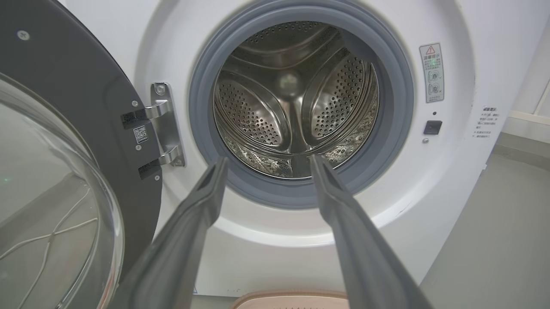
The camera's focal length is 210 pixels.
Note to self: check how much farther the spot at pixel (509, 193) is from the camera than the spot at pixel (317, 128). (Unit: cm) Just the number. 12.6
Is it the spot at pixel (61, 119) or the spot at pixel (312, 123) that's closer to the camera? spot at pixel (61, 119)
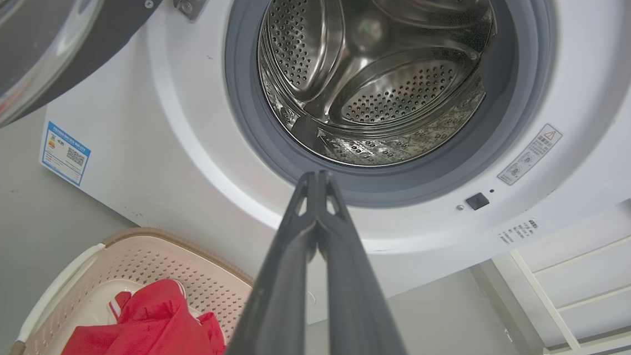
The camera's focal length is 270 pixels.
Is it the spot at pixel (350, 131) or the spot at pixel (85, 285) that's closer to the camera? spot at pixel (85, 285)
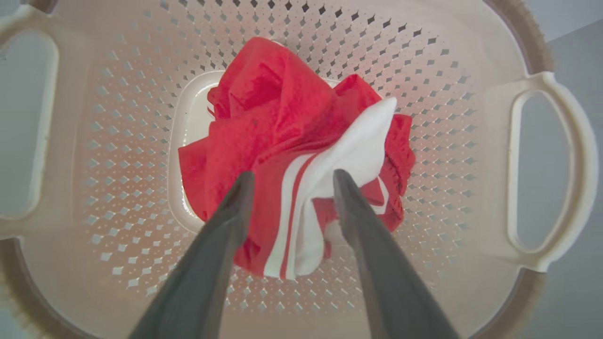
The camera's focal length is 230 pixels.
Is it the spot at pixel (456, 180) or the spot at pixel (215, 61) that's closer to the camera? spot at pixel (456, 180)
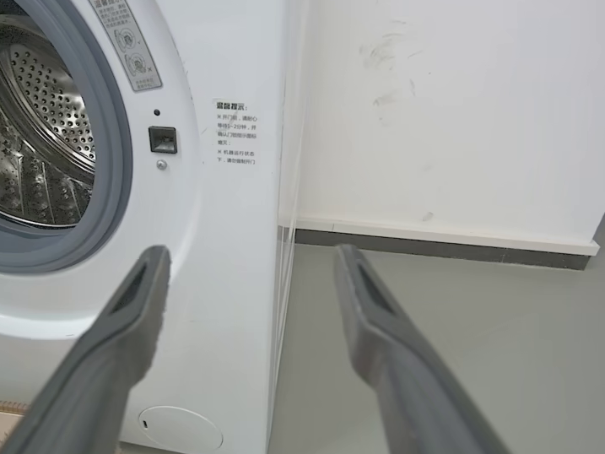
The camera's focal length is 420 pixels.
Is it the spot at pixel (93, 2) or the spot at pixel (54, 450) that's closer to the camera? spot at pixel (54, 450)
